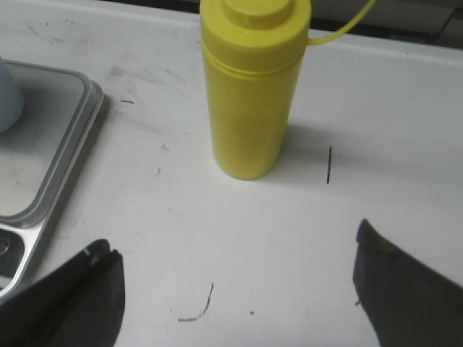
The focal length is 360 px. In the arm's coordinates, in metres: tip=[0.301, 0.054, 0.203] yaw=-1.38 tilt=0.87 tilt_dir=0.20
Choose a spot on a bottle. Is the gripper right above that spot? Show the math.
Bottle: at (255, 40)
Going straight down, the gripper lands at: (243, 322)
Offset right in the picture ≈ 0.010 m
Offset up in the picture ≈ 0.112 m
Picture right, in the arm's axes = (cos(yaw), sin(yaw)) = (cos(-1.38), sin(-1.38)) = (0.190, -0.982)
Picture up, in the arm's axes = (-sin(yaw), cos(yaw)) = (0.982, 0.190)
Move = offset right × picture right + offset up × picture up = 0.010 × (0.190, -0.982) + 0.112 × (0.982, 0.190) = (0.112, 0.011) m
Target = tip + move = (0.301, 0.054) + (0.112, 0.011) = (0.413, 0.065) m
Length of the move = √(0.112² + 0.011²) = 0.113 m
Lined up (within 0.02 m)? 0.113 ≥ 0.02, so no
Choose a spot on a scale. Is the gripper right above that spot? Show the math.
Scale: at (44, 148)
Going straight down, the gripper lands at: (243, 322)
Offset right in the picture ≈ -0.160 m
Offset up in the picture ≈ 0.130 m
Picture right, in the arm's axes = (cos(yaw), sin(yaw)) = (cos(-1.38), sin(-1.38)) = (0.190, -0.982)
Picture up, in the arm's axes = (-sin(yaw), cos(yaw)) = (0.982, 0.190)
Move = offset right × picture right + offset up × picture up = -0.160 × (0.190, -0.982) + 0.130 × (0.982, 0.190) = (0.097, 0.182) m
Target = tip + move = (0.301, 0.054) + (0.097, 0.182) = (0.398, 0.236) m
Length of the move = √(0.097² + 0.182²) = 0.206 m
Lined up (within 0.02 m)? 0.206 ≥ 0.02, so no
